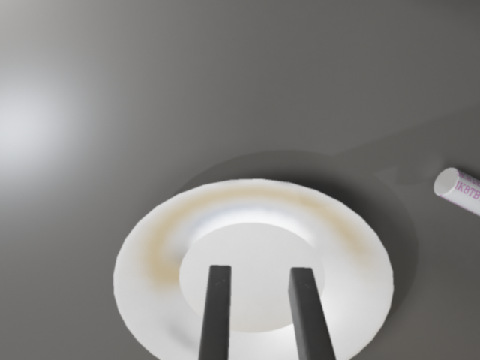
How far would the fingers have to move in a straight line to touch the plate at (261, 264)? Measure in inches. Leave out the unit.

2.4

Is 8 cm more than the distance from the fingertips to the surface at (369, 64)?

nope

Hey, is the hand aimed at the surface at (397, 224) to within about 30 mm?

nope

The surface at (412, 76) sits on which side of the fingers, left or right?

right

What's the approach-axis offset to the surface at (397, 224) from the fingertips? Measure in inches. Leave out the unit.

2.1

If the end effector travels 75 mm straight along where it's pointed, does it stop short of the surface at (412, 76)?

nope

